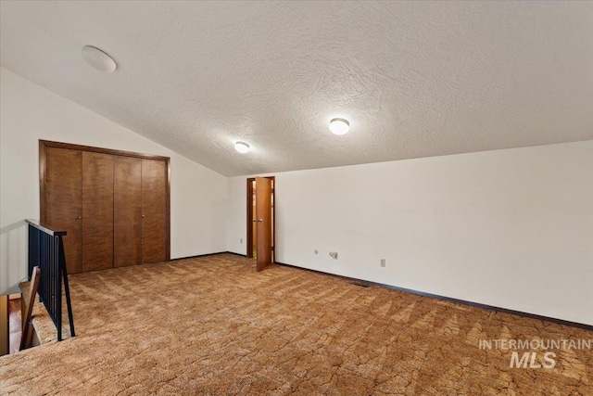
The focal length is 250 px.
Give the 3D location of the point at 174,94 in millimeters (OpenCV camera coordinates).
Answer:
(-1562, -1331, 3264)

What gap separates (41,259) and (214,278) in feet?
7.10

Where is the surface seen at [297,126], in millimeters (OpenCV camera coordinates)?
(18, -931, 3322)

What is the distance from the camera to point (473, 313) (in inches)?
113

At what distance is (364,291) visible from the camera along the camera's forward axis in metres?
3.58

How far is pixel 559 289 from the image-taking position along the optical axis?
8.75 feet

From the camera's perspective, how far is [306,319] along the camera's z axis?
107 inches

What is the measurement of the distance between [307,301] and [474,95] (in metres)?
2.81

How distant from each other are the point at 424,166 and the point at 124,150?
523cm

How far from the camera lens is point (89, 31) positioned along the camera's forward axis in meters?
2.53

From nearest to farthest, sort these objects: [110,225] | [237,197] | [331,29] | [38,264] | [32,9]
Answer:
[331,29]
[32,9]
[38,264]
[110,225]
[237,197]

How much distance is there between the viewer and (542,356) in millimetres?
2090

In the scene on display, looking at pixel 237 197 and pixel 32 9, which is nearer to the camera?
pixel 32 9

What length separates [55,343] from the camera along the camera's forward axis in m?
2.23

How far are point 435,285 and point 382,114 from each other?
2.34 meters

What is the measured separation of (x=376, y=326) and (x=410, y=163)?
2221 mm

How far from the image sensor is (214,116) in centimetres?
358

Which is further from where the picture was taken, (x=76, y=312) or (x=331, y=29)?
(x=76, y=312)

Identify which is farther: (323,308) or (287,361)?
(323,308)

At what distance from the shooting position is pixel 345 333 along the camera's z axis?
2.42 m

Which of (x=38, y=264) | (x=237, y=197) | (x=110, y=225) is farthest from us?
(x=237, y=197)

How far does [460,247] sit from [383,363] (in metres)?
1.98

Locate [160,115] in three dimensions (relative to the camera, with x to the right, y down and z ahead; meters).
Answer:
(-2.09, -1.27, 3.93)
